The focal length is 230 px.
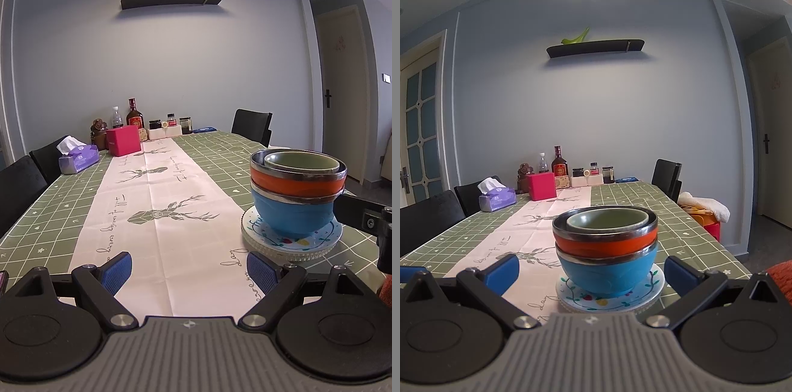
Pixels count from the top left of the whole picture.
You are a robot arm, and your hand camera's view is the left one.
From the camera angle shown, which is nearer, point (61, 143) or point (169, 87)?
point (61, 143)

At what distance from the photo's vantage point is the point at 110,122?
4.025ft

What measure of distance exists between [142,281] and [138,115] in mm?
1134

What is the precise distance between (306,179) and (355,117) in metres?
2.681

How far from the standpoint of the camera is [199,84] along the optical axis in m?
1.265

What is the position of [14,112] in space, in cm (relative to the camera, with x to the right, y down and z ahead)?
(-116.7, -55.0, 103.4)

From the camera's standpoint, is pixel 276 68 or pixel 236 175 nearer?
pixel 236 175

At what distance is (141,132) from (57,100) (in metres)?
0.589

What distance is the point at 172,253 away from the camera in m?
0.308

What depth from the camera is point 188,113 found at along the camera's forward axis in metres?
1.317

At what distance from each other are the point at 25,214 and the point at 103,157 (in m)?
0.548

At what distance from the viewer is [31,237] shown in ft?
1.201

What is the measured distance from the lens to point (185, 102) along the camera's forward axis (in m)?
1.288

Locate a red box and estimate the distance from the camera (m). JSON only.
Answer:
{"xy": [123, 140], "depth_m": 0.928}

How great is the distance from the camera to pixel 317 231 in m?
0.280

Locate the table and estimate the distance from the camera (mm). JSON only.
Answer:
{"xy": [46, 205], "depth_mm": 514}

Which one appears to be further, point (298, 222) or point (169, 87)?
point (169, 87)

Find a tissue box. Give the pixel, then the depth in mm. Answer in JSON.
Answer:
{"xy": [79, 158], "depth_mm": 781}

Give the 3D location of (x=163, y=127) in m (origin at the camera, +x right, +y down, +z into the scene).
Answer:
(-0.184, -0.390, 1.230)

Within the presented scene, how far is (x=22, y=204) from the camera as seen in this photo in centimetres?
53.2
